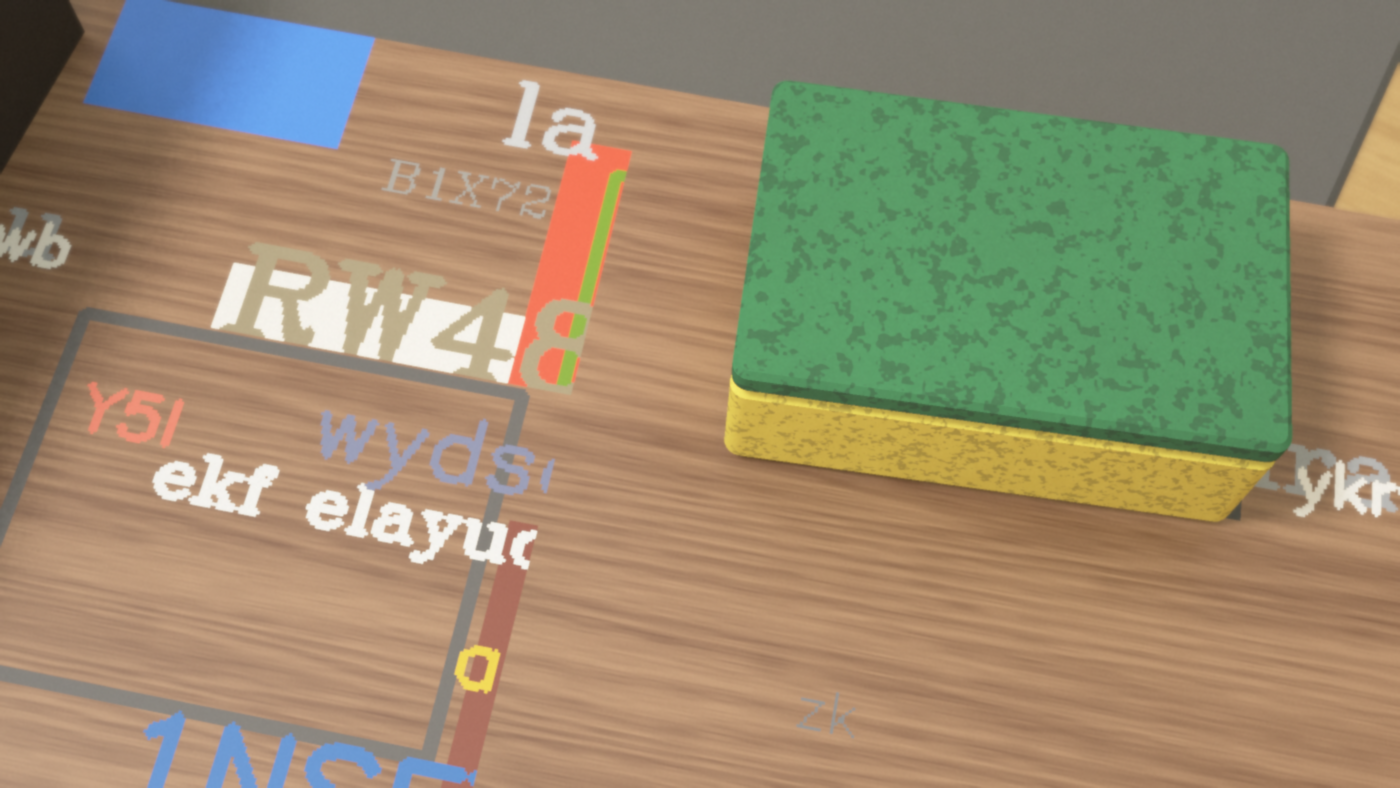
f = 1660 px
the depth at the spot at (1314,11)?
Approximately 324 mm.

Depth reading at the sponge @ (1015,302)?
I'd estimate 257 mm.

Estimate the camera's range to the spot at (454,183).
That's 302 mm.

